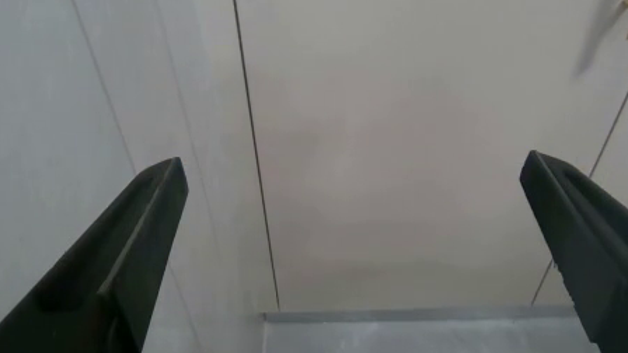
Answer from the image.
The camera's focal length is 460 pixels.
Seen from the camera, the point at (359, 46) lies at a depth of 42.7 cm.
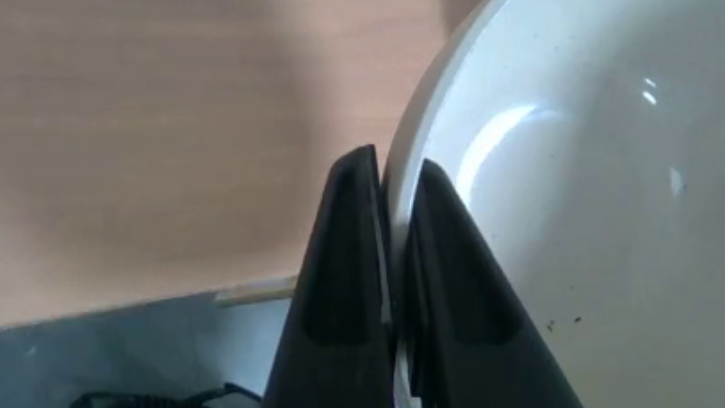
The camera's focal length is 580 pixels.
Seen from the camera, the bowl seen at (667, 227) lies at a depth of 16.6 cm.
